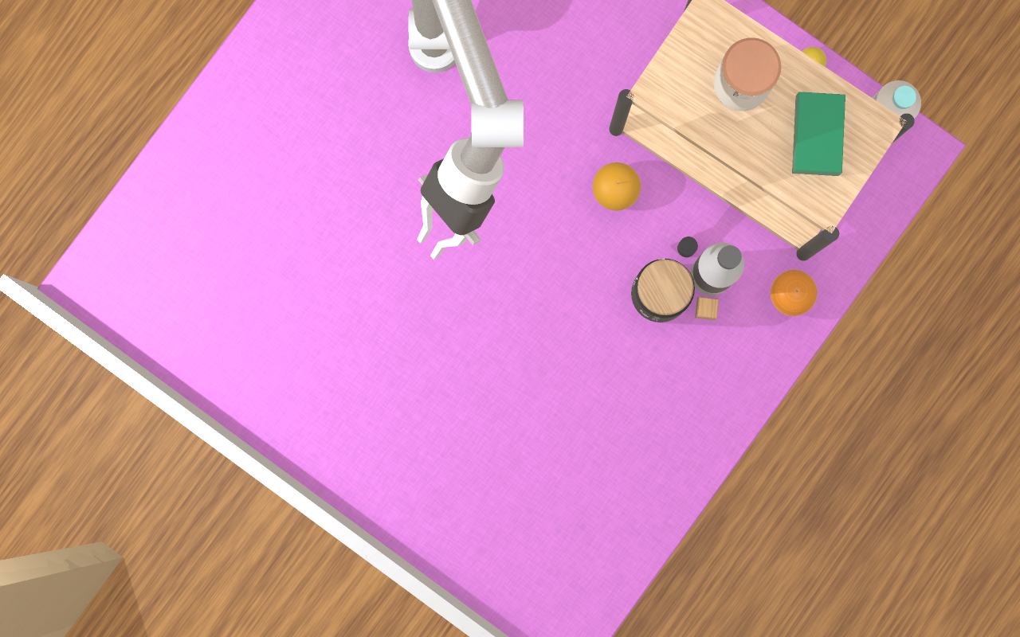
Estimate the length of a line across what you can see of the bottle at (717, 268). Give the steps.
Physical span ≈ 5.7 cm
Edge pixels: (702, 253), (732, 283)
Apparent span = √((732 - 702)² + (283 - 253)²) = 42 px
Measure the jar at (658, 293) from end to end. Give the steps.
Physical span ≈ 8.9 cm
Edge pixels: (639, 313), (685, 267)
Apparent span = √((685 - 639)² + (313 - 267)²) = 65 px
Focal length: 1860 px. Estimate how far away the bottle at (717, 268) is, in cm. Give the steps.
Distance from the camera = focal length × physical span / apparent span = 1860 × 5.7 / 42 = 252.4 cm
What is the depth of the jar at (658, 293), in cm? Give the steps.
Distance from the camera = focal length × physical span / apparent span = 1860 × 8.9 / 65 = 254.7 cm
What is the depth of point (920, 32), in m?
3.31
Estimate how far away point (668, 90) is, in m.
2.44
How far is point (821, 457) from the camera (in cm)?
324.8
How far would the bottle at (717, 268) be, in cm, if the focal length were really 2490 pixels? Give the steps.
Distance from the camera = focal length × physical span / apparent span = 2490 × 5.7 / 42 = 337.9 cm
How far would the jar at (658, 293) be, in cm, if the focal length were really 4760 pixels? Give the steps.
Distance from the camera = focal length × physical span / apparent span = 4760 × 8.9 / 65 = 651.8 cm
